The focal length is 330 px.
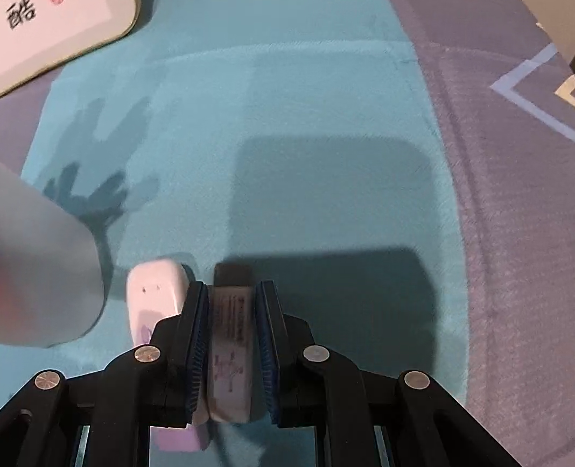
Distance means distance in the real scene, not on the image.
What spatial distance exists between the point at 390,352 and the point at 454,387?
0.04 metres

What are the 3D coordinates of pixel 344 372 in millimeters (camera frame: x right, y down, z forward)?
(15, 34, 76)

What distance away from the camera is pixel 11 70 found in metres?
0.17

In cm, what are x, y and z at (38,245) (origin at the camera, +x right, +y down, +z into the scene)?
(-9.0, 0.6, 9.7)

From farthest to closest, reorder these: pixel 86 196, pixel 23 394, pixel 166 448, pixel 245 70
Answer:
pixel 245 70 → pixel 86 196 → pixel 166 448 → pixel 23 394

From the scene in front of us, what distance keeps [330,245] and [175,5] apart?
0.22 metres

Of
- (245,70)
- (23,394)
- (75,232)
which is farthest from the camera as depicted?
(245,70)

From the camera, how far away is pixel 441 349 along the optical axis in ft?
0.41

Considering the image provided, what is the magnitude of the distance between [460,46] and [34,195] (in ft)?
0.84

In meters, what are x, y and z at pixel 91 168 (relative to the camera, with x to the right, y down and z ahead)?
(-0.108, -0.035, 0.159)

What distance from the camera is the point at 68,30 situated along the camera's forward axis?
0.568 ft

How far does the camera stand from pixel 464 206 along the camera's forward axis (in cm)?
14.3

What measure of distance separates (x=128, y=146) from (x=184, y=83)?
0.167ft

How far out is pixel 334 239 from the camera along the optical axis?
14.2 centimetres

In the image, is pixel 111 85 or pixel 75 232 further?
pixel 111 85

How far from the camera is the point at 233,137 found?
160 mm

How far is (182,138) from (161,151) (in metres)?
0.01

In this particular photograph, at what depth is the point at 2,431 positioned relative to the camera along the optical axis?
0.04m

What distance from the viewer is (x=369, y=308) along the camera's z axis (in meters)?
0.13

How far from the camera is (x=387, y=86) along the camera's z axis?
16.6 centimetres

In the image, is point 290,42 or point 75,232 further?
point 290,42

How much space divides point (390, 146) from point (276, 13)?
4.95 inches

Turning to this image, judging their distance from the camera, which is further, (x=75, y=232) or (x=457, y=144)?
(x=457, y=144)
